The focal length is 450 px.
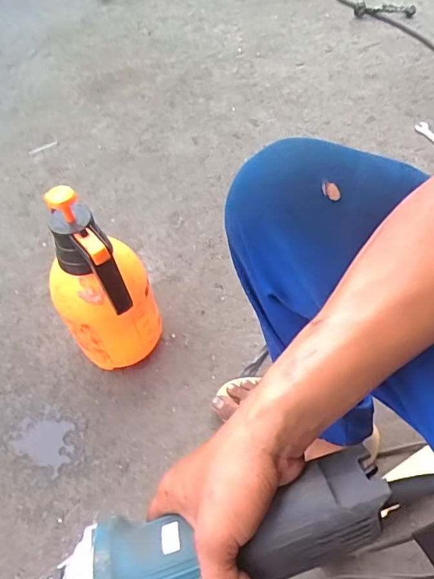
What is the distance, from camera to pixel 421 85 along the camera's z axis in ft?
3.760

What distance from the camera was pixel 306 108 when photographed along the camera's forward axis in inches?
43.60

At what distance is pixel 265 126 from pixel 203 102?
17.1cm

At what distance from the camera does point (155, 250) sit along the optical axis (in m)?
0.872

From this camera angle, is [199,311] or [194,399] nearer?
[194,399]

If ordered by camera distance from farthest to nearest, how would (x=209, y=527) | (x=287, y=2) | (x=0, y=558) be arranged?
(x=287, y=2) → (x=0, y=558) → (x=209, y=527)

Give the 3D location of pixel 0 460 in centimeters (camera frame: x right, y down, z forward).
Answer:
(-31.6, 24.9, 65.6)

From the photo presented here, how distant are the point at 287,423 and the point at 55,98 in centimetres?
106.1

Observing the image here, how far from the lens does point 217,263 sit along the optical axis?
861mm

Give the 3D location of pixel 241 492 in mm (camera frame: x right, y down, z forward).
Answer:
(14, 116, 258)

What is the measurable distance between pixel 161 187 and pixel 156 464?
1.852 ft

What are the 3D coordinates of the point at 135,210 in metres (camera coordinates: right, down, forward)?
(-0.168, -0.162, 0.928)

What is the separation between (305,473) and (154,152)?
33.97 inches

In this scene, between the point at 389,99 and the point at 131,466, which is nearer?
the point at 131,466

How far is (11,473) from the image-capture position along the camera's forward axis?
2.122 ft

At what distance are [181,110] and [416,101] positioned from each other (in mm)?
584

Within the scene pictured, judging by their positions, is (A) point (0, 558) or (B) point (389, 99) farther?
(B) point (389, 99)

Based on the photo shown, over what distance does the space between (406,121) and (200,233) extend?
1.965 ft

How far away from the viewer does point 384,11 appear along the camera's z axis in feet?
4.433

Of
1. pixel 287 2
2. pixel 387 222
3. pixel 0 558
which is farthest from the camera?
pixel 287 2

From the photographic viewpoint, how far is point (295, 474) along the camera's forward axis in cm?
28.8

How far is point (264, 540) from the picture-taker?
274mm

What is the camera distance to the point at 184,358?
74.4 cm
